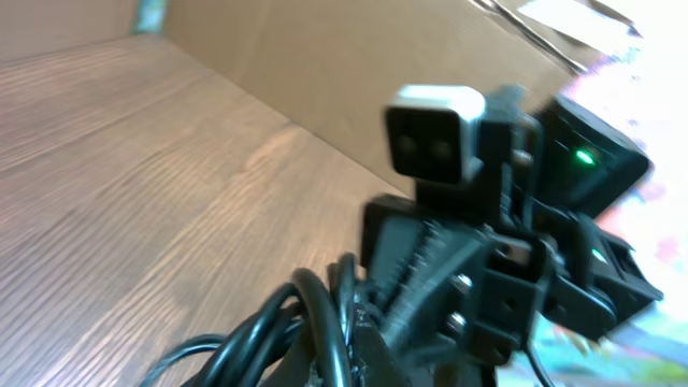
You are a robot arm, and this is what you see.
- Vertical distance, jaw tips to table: 35.0cm
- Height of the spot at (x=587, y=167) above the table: 39.4cm
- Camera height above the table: 42.6cm
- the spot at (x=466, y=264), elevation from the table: 34.8cm
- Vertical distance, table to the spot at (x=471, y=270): 34.6cm
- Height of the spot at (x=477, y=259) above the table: 35.0cm
